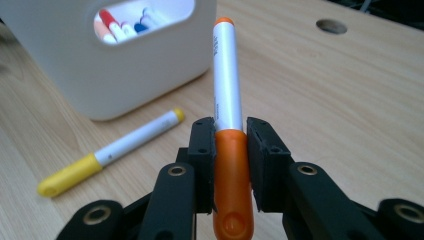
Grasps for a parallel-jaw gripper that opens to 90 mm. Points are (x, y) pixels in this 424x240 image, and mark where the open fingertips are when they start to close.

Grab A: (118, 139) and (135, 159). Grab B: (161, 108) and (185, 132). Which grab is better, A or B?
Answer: A

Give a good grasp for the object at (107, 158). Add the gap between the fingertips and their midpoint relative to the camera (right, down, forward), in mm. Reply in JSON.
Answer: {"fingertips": [[115, 138], [132, 164]], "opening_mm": 36, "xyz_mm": [-82, 29, 202]}

